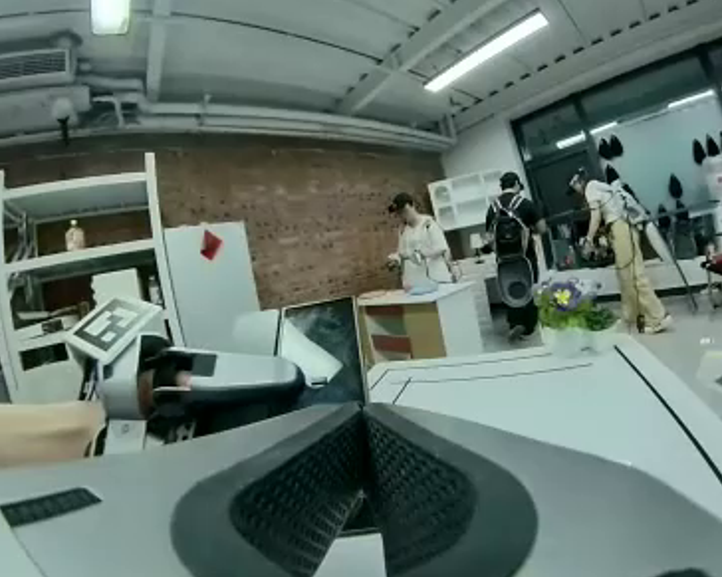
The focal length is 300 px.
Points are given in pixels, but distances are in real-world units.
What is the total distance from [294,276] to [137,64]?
2236 mm

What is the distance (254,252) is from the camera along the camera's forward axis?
2595mm

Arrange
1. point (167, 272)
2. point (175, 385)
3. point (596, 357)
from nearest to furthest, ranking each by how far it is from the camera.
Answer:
point (175, 385) → point (596, 357) → point (167, 272)

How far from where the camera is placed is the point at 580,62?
7.780 ft

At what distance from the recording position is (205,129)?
2.172m

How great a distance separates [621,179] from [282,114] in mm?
3800

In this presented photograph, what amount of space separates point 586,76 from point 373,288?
3547 millimetres

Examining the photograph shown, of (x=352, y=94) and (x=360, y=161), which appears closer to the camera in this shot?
(x=352, y=94)

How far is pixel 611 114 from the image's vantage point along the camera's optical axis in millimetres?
2568

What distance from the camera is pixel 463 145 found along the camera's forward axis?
12.706 ft

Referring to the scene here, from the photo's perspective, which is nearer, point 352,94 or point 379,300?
point 379,300

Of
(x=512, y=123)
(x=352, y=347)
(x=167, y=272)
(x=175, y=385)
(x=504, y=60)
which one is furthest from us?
(x=512, y=123)

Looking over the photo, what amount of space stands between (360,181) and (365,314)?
1617 mm

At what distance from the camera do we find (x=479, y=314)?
3.082 m

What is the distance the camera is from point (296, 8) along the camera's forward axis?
157.3 centimetres

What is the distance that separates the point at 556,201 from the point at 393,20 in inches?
115.16

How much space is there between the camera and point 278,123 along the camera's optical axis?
2455 mm

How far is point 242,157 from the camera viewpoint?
2557 mm

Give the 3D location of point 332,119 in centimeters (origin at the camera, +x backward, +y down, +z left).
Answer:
(-264.6, -163.7, 29.0)

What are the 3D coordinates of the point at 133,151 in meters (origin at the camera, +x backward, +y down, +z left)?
(-1.997, -1.093, 1.900)

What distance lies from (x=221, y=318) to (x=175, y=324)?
0.965 feet

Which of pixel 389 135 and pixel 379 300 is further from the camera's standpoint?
pixel 389 135

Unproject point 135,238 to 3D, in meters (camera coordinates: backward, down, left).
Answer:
(-1.982, -0.348, 1.731)
